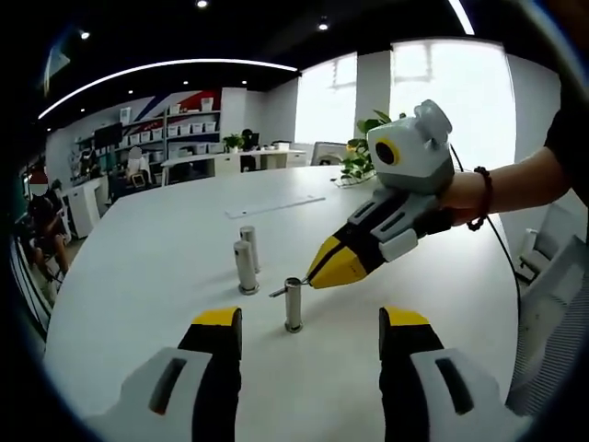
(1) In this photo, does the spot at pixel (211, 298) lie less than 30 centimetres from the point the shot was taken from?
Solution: yes
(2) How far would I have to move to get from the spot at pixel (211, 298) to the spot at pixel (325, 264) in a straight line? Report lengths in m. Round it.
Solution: 0.15 metres
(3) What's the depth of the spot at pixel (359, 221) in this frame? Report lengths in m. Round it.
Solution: 0.19 metres
